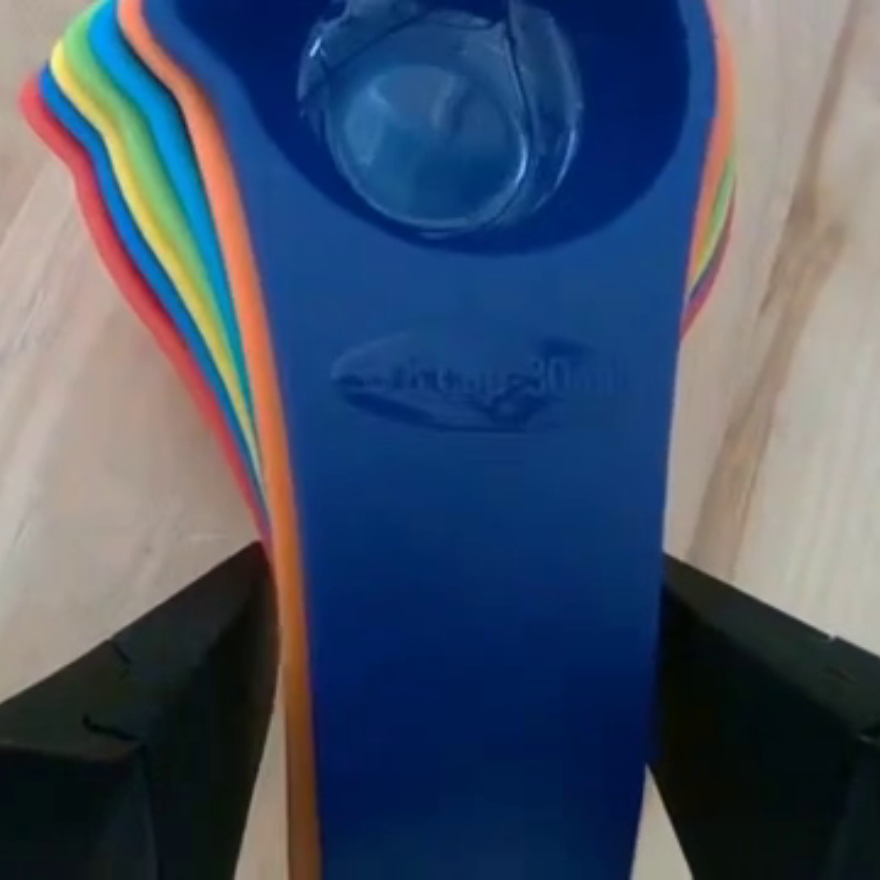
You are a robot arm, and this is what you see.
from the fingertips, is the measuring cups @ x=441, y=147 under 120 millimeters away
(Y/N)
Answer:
Y.
